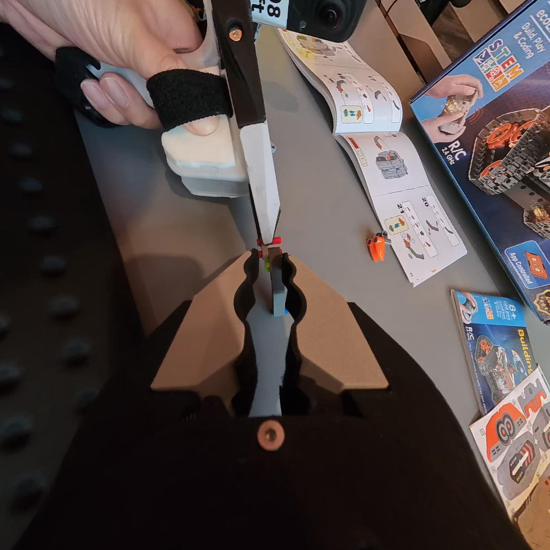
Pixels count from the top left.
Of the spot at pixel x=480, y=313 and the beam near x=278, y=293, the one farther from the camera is the spot at pixel x=480, y=313.
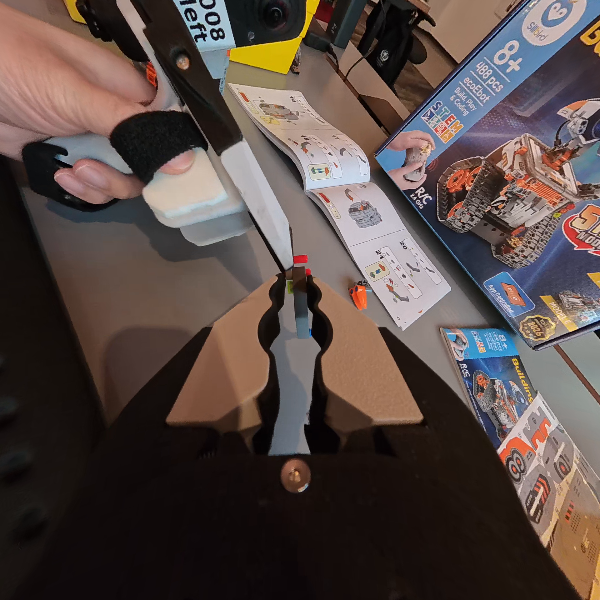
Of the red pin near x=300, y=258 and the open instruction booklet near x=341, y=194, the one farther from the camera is the open instruction booklet.
